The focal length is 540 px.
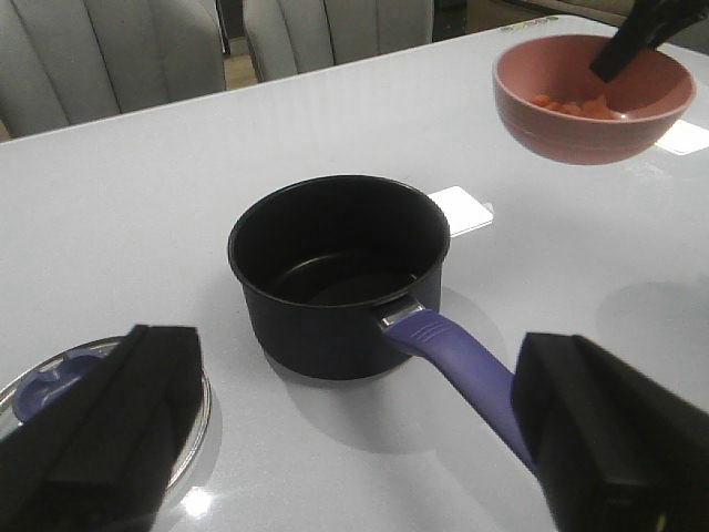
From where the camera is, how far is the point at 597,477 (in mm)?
74

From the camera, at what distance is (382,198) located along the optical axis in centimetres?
47.0

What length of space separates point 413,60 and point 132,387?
947mm

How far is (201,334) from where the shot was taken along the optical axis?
454 mm

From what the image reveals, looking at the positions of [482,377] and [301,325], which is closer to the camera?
[482,377]

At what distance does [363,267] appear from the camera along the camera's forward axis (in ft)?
1.664

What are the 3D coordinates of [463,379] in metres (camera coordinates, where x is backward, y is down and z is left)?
(-0.285, 0.072, -0.057)

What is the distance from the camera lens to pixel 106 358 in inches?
3.36

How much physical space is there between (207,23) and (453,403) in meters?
1.041

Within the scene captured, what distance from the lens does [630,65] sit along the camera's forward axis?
40.5 cm

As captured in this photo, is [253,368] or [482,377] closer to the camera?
[482,377]

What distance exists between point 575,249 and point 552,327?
109 mm

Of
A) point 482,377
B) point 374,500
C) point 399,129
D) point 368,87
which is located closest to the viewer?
point 482,377

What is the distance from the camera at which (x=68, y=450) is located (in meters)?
0.068

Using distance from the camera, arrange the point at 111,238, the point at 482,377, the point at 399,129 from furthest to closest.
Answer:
the point at 399,129
the point at 111,238
the point at 482,377

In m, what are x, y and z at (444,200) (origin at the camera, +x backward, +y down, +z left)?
(-0.596, -0.045, -0.098)

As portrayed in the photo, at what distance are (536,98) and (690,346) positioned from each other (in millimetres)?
222

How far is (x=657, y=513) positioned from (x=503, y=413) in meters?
0.197

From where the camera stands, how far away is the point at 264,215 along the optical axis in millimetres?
461

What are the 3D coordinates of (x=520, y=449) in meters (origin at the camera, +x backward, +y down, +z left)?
(-0.247, 0.094, -0.074)

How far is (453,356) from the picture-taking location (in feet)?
0.979

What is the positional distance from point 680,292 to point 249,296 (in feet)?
1.179

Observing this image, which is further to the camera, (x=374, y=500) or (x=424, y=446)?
(x=424, y=446)
